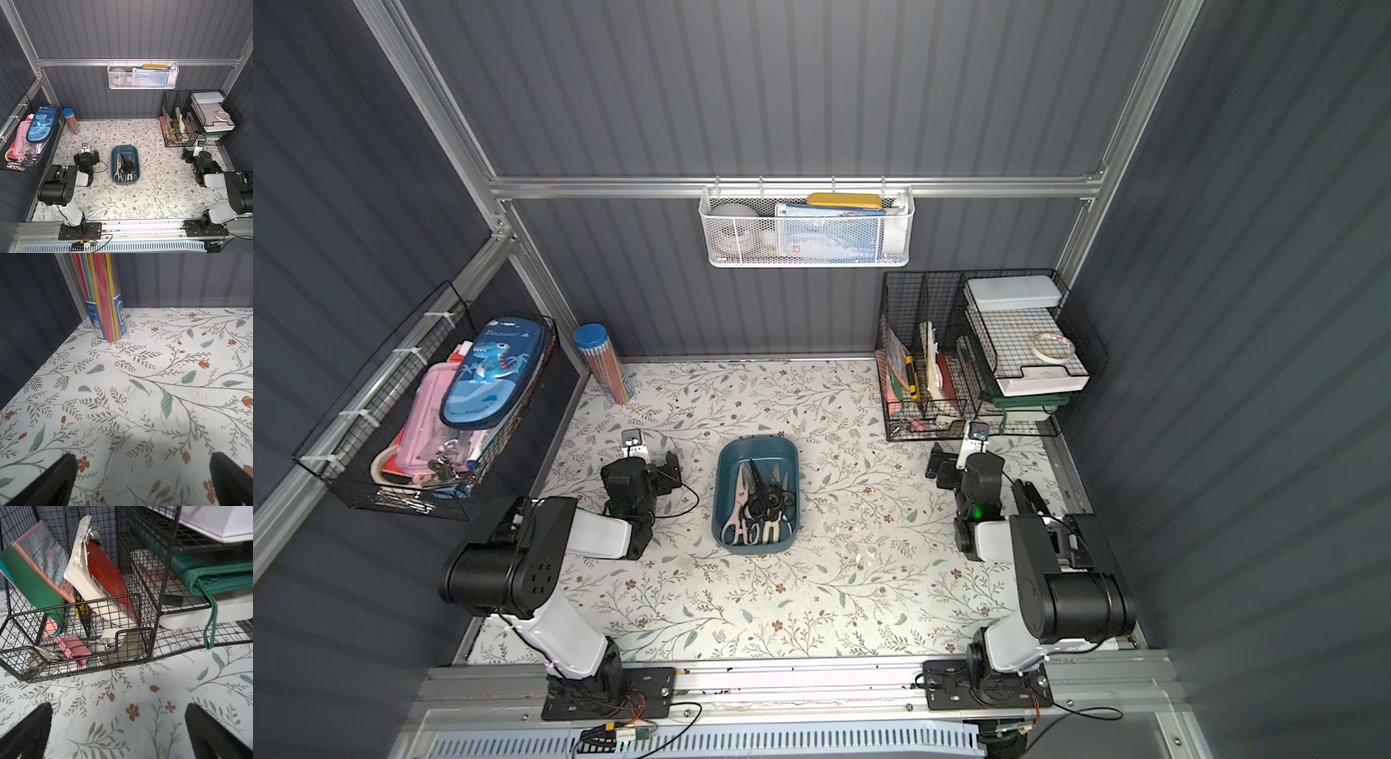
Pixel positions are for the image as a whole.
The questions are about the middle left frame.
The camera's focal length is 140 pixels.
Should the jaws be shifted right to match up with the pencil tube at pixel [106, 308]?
no
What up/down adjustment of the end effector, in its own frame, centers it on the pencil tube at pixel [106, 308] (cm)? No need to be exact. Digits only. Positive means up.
+8
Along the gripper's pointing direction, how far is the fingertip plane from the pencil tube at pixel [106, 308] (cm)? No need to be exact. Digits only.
20
